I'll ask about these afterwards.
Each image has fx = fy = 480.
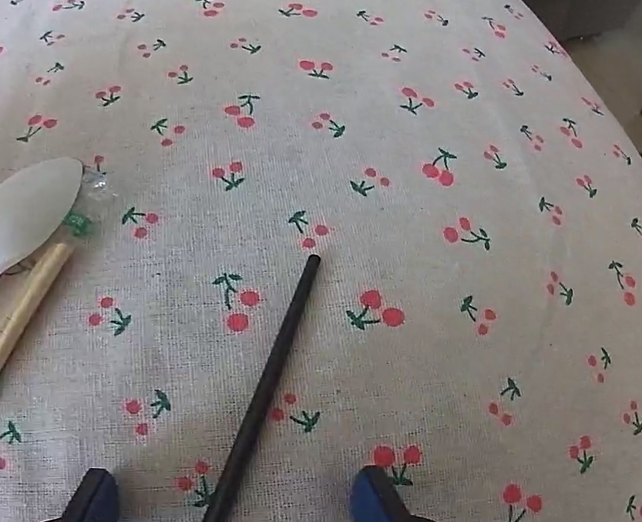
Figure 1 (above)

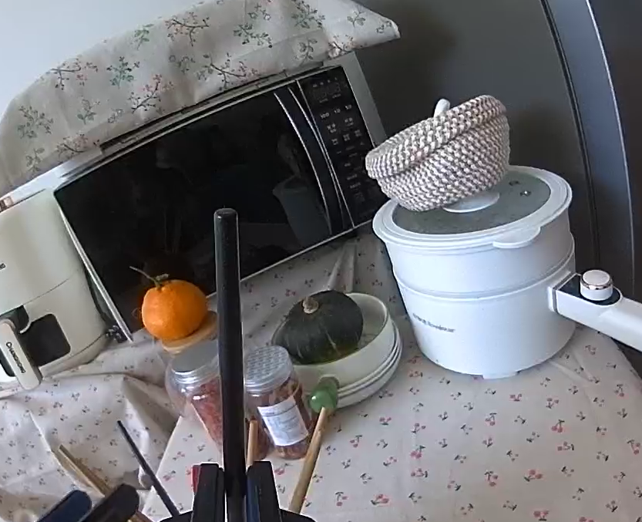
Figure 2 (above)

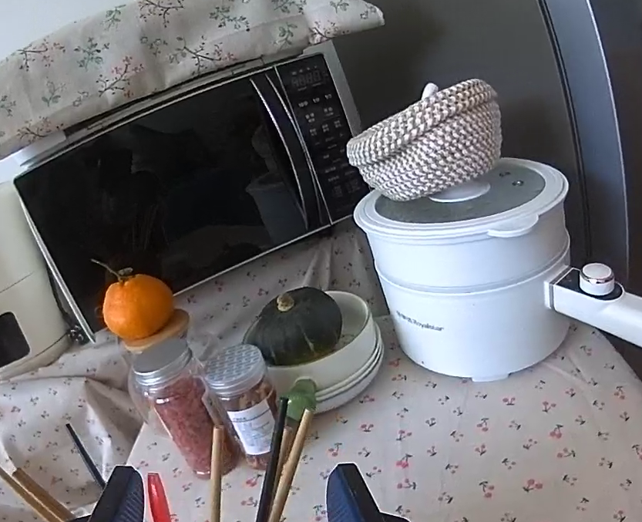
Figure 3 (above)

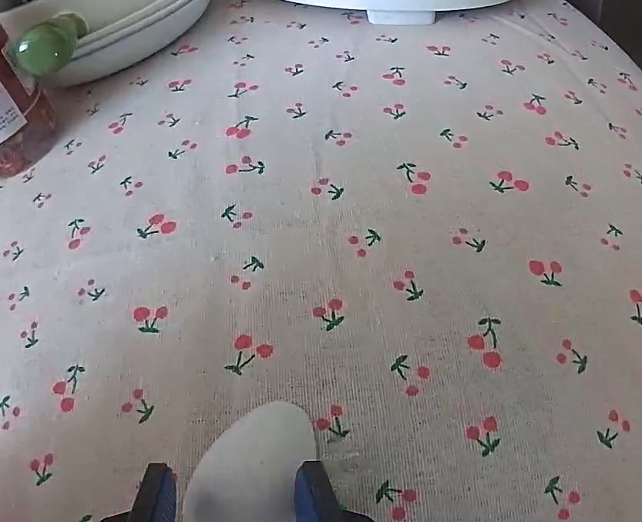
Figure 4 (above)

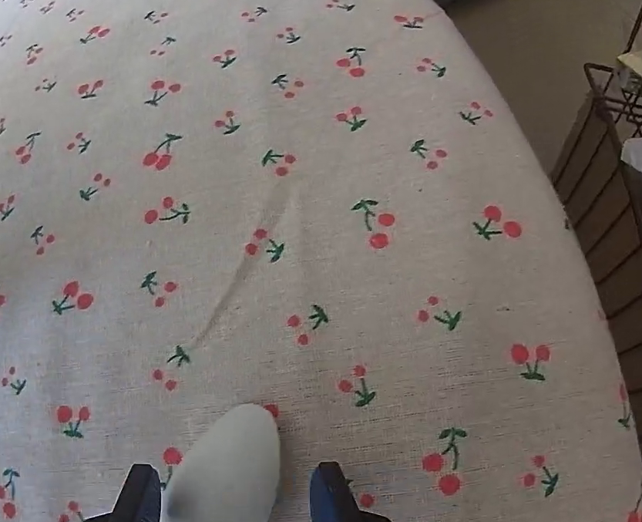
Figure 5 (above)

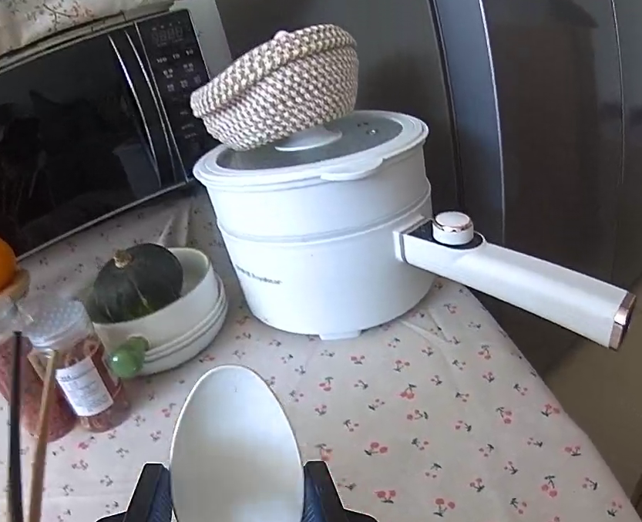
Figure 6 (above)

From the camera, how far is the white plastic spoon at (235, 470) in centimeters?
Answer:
Approx. 11.7 cm
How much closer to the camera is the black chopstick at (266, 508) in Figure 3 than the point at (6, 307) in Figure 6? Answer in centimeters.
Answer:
14.2 cm
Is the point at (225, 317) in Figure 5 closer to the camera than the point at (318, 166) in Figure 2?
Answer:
Yes
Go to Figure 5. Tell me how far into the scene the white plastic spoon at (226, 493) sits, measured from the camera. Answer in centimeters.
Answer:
Approx. 11.8 cm
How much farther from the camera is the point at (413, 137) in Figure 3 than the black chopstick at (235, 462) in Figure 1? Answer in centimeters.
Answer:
31.7 cm
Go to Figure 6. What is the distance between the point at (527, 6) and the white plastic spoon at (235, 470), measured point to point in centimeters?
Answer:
Approx. 57.8 cm
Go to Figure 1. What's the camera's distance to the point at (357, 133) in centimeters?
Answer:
Approx. 17.2 cm
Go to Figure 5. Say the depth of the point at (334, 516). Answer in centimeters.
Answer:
Approx. 9.0 cm
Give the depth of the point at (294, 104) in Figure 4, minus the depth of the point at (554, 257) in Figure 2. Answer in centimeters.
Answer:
-21.6 cm
